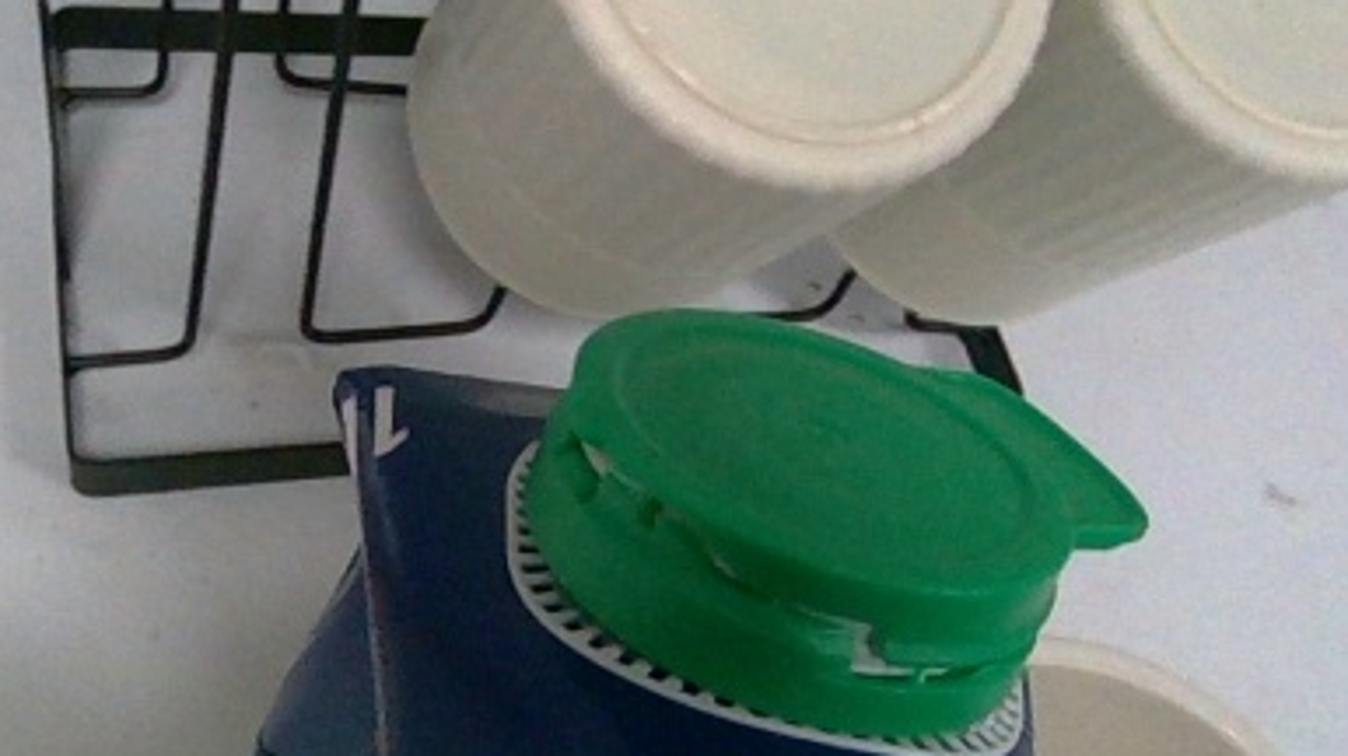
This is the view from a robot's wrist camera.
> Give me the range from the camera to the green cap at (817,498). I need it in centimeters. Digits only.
7.3
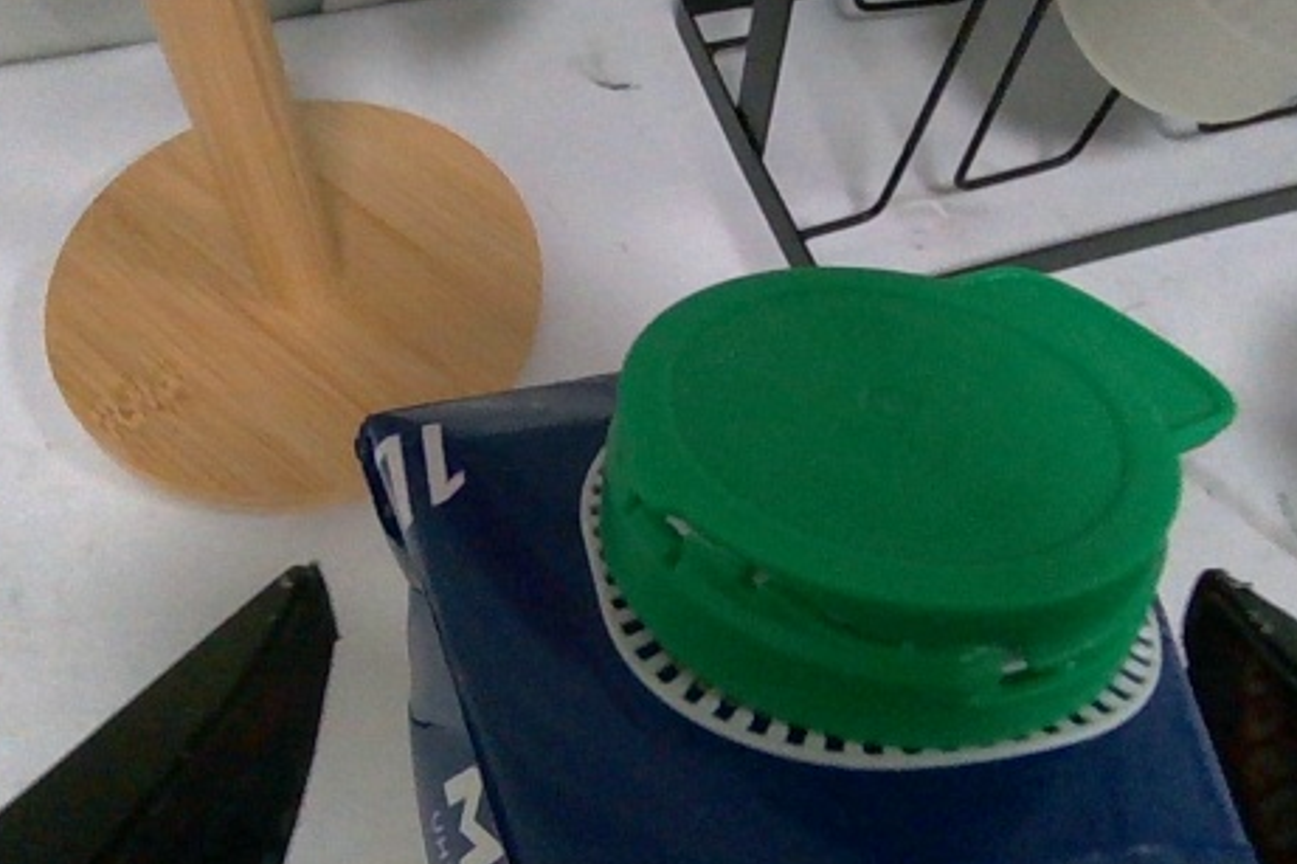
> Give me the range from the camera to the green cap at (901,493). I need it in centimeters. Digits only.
6.0
